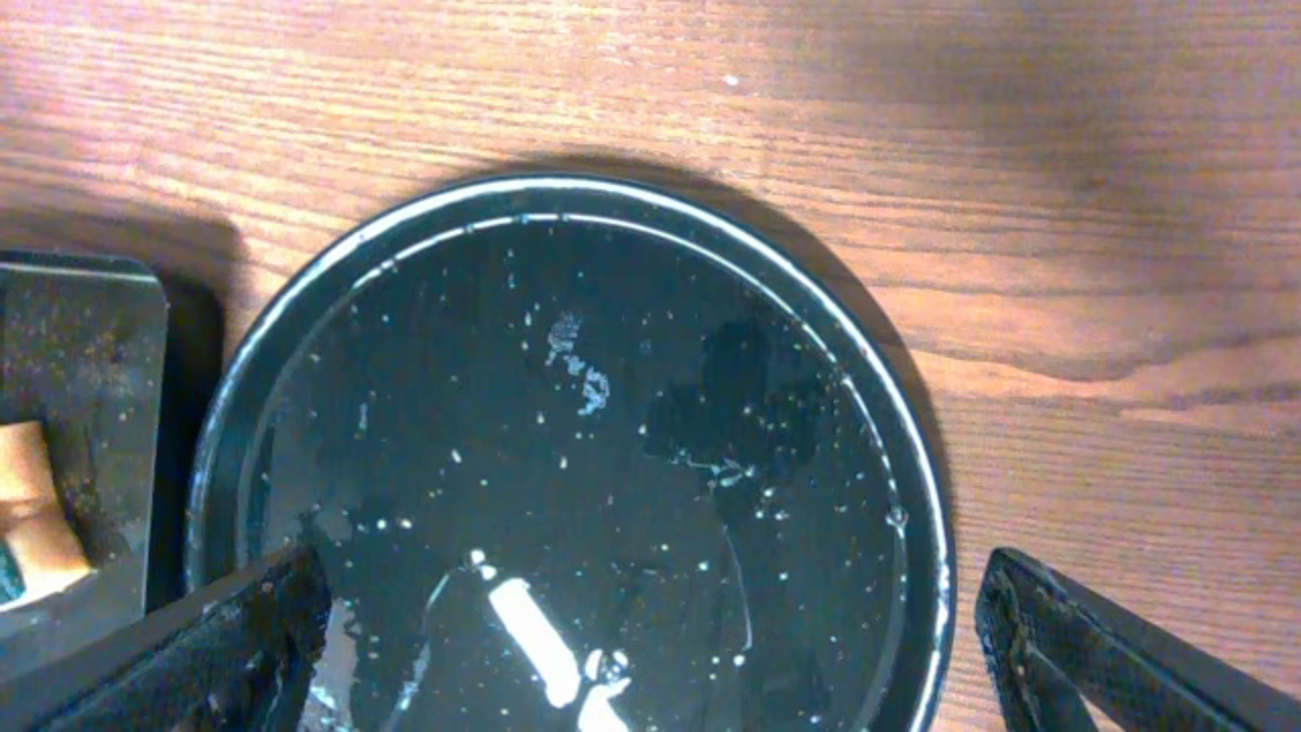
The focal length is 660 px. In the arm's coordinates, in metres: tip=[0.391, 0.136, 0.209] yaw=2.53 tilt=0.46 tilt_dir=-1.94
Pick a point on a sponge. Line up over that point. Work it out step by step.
Sponge: at (43, 560)
Going straight down, the gripper lands at: (702, 448)
Offset right in the picture: about -0.333 m
Offset up in the picture: about -0.063 m
Picture right, in the arm's axes = (cos(yaw), sin(yaw)) = (cos(2.53), sin(2.53)) = (-0.819, 0.574)
Picture up, in the arm's axes = (-sin(yaw), cos(yaw)) = (-0.574, -0.819)
Move = offset right * picture right + offset up * picture up = -0.333 * (-0.819, 0.574) + (-0.063) * (-0.574, -0.819) = (0.309, -0.140) m
New position = tip + move = (0.391, 0.136) + (0.309, -0.140) = (0.700, -0.004) m
Length of the move = sqrt(0.309^2 + (-0.140)^2) = 0.339 m
Lined up before moving (within 0.02 m)? 0.339 >= 0.02, so no
